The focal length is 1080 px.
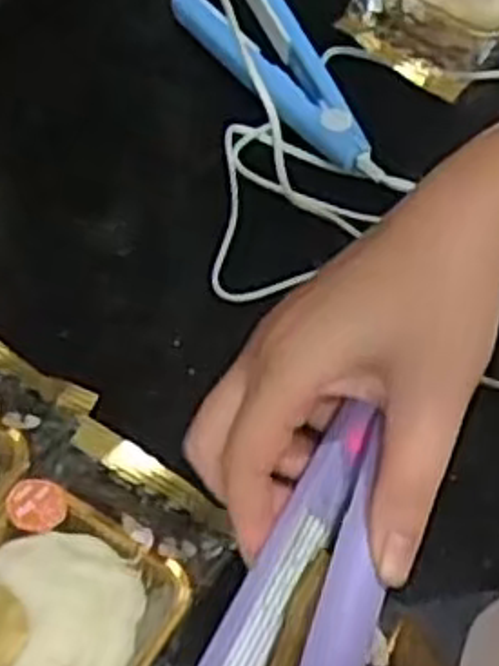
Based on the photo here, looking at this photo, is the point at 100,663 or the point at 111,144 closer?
the point at 100,663

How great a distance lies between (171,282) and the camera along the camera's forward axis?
850 millimetres

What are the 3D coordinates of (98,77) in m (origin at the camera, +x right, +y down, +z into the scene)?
(-0.100, -0.169, 0.717)

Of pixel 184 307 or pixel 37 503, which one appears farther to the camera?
pixel 184 307

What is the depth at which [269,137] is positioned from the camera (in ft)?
2.014

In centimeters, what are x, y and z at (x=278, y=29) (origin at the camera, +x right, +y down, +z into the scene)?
(1.7, -18.2, 64.9)

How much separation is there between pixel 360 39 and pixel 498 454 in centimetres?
27.6

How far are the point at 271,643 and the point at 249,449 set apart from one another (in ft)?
0.212

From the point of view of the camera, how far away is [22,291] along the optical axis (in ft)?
2.714

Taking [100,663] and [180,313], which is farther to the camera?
[180,313]

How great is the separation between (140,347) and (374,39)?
333 mm

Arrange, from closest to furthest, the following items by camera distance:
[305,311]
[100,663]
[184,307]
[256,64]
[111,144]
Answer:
[305,311] → [100,663] → [256,64] → [111,144] → [184,307]

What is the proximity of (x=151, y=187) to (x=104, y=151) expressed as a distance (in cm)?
4.7

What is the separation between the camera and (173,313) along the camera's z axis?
0.862 meters

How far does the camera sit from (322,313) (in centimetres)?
34.6

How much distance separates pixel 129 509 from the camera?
0.467 meters

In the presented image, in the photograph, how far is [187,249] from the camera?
83.7cm

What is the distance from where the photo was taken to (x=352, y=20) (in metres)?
0.652

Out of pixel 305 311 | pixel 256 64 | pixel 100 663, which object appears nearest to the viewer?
pixel 305 311

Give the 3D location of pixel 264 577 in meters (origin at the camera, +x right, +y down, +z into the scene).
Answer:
(0.005, 0.083, 0.368)

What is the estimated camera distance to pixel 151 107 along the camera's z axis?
743mm

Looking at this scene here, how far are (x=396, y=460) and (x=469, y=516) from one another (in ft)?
0.545

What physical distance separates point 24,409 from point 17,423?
19mm
